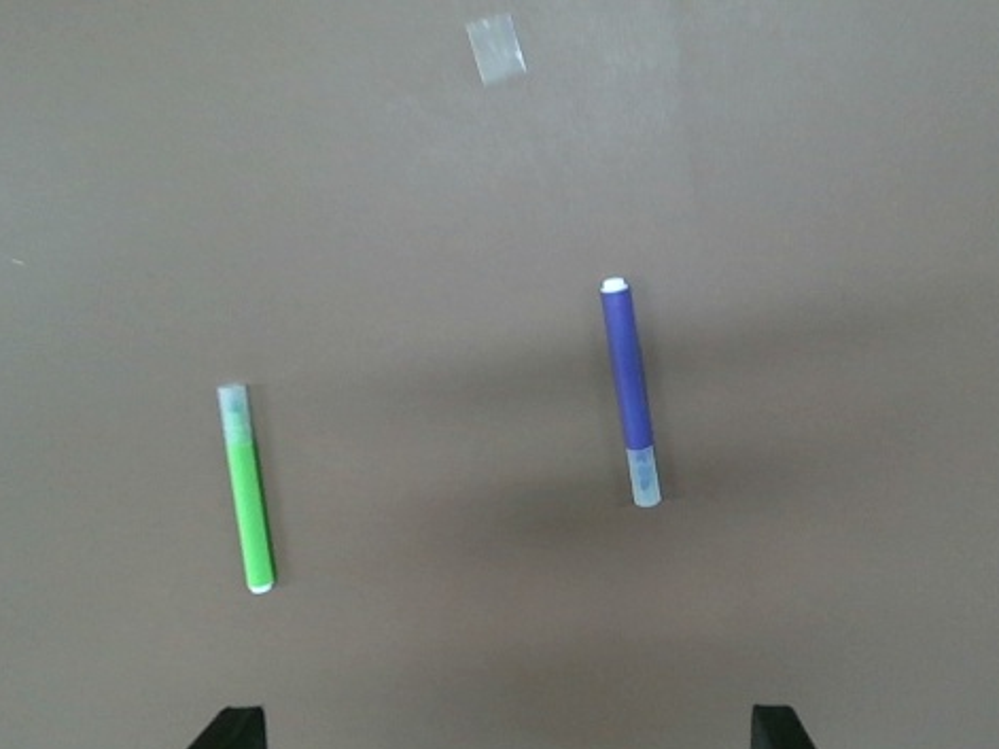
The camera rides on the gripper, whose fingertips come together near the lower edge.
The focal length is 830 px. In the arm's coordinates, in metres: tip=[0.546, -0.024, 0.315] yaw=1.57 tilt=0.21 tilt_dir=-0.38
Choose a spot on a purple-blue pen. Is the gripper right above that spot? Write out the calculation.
Purple-blue pen: pixel (626, 385)
Where the gripper would land: (587, 366)
Gap right in the image ≈ 0.023 m
Gap up in the image ≈ -0.009 m
Image right, in the arm's axes = (cos(yaw), sin(yaw)) = (cos(1.57), sin(1.57)) = (0.001, 1.000)
Image up, in the arm's axes = (-sin(yaw), cos(yaw)) = (-1.000, 0.001)
Move = gap right × image right + gap up × image up = 0.023 × (0.001, 1.000) + (-0.009) × (-1.000, 0.001) = (0.009, 0.023) m
Target = tip + move = (0.546, -0.024) + (0.009, 0.023) = (0.555, -0.001) m
Length of the move = √(0.009² + 0.023²) = 0.025 m
Lined up (within 0.02 m)? 0.025 ≥ 0.02, so no
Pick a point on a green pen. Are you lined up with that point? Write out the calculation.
Green pen: pixel (247, 489)
Where the gripper would land: (587, 366)
Gap right in the image ≈ -0.206 m
Gap up in the image ≈ -0.073 m
Image right, in the arm's axes = (cos(yaw), sin(yaw)) = (cos(1.57), sin(1.57)) = (0.001, 1.000)
Image up, in the arm's axes = (-sin(yaw), cos(yaw)) = (-1.000, 0.001)
Move = gap right × image right + gap up × image up = -0.206 × (0.001, 1.000) + (-0.073) × (-1.000, 0.001) = (0.073, -0.206) m
Target = tip + move = (0.546, -0.024) + (0.073, -0.206) = (0.619, -0.230) m
Length of the move = √(0.073² + (-0.206)²) = 0.219 m
Lined up (within 0.02 m)? 0.219 ≥ 0.02, so no
